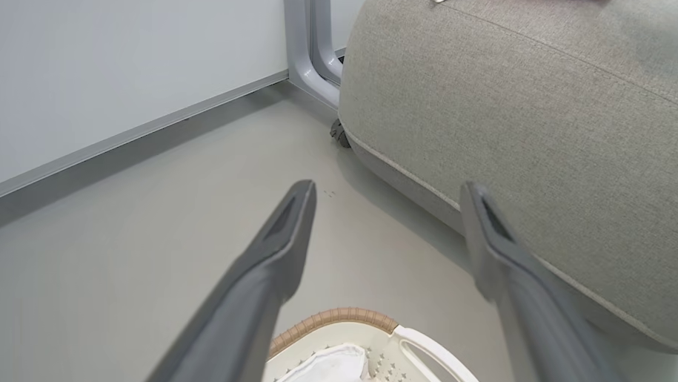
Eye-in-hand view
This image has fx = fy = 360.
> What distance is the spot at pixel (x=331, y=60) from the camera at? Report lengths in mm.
746
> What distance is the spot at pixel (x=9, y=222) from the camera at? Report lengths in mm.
536
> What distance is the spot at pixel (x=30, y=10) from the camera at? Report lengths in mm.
406
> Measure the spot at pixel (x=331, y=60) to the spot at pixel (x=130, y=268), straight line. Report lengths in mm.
516
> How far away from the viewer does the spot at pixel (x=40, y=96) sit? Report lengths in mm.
464
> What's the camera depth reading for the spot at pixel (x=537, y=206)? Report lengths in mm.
361
